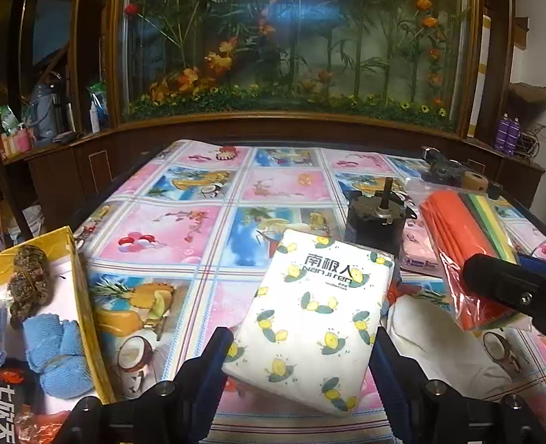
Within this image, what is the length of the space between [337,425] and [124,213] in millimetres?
360

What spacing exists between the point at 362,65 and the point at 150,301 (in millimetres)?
1404

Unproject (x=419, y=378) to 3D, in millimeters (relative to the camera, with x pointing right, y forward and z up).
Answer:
(46, 69, -48)

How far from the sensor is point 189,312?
219 mm

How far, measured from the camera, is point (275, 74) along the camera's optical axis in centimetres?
123.2

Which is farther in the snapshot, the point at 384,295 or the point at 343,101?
the point at 343,101

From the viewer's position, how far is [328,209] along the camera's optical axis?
375mm

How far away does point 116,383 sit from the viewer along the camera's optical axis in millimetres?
155

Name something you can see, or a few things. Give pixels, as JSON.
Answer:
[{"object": "blue cloth", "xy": [55, 353]}, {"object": "yellow box", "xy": [82, 280]}]

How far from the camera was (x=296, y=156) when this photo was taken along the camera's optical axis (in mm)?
588

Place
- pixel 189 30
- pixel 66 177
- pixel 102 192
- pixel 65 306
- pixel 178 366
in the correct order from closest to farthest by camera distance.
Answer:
pixel 178 366, pixel 65 306, pixel 102 192, pixel 189 30, pixel 66 177

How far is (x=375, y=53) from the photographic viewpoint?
3.807 feet

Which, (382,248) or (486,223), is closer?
(486,223)

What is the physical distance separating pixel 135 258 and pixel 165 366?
14.5 cm

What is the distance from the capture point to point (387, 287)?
4.35 inches

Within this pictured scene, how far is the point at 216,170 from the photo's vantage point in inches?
20.15

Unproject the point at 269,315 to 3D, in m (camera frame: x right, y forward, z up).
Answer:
(-0.002, 0.105, -0.036)

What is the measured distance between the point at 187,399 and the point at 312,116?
1298 mm
